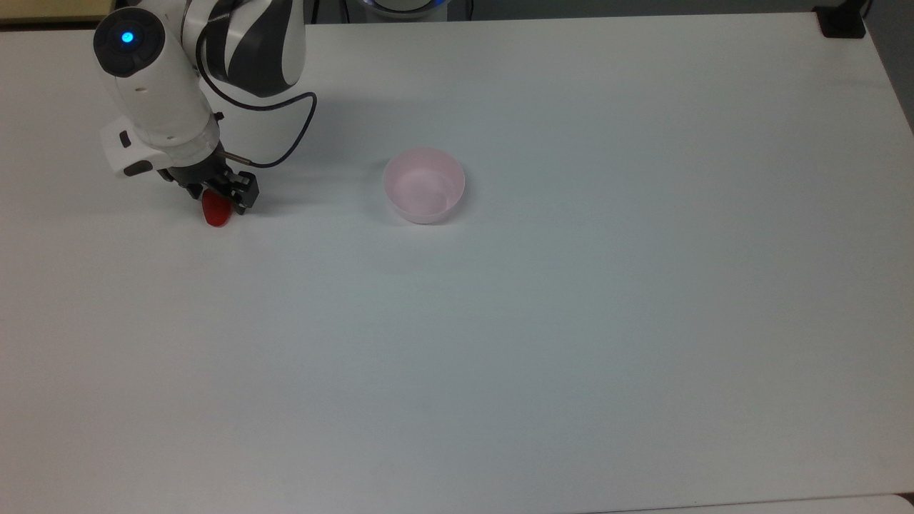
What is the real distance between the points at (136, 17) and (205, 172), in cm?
21.9
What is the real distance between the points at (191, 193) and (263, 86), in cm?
29.4
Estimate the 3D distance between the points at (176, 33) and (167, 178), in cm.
28.6
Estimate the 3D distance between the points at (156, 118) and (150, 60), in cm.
7.1
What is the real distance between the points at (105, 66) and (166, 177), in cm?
29.1
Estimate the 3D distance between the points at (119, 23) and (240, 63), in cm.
11.5
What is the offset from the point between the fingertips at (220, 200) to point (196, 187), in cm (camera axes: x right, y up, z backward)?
-3.0, 1.9, 1.2
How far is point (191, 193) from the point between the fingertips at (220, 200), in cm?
4.1
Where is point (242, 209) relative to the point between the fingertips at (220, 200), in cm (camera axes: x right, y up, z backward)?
3.8, -1.4, 1.7
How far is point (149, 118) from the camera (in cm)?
65.9
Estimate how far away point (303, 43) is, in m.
0.70
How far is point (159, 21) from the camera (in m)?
0.61
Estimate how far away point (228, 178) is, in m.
0.84
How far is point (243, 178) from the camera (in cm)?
84.0
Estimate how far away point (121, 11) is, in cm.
61.4
